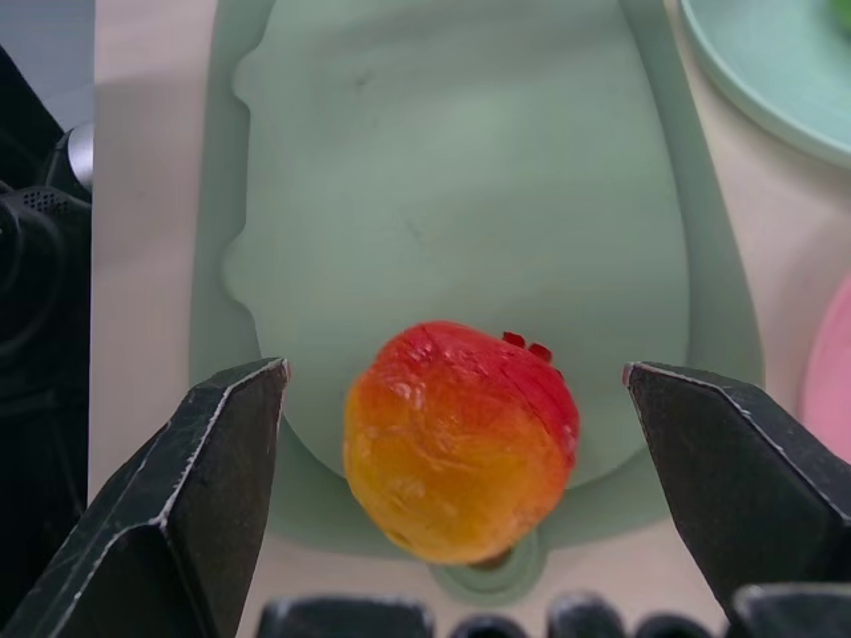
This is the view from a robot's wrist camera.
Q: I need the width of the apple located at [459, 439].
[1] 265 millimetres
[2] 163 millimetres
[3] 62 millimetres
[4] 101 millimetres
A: 3
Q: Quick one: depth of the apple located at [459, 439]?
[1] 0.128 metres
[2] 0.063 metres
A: 1
